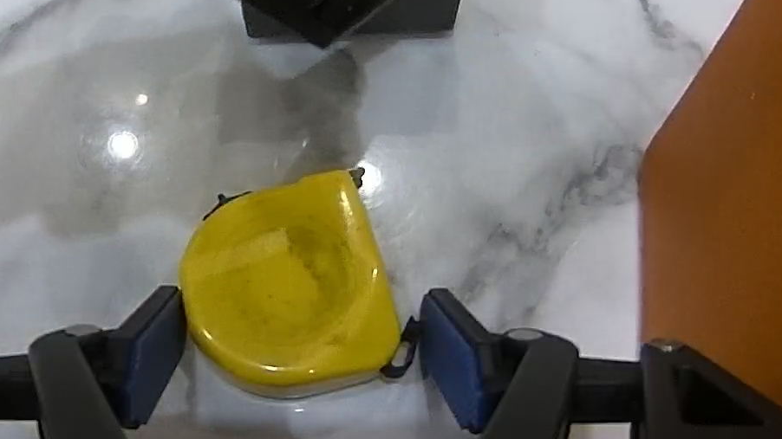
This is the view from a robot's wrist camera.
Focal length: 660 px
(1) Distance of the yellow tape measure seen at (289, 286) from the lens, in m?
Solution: About 0.130 m.
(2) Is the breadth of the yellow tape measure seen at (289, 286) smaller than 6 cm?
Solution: Yep.
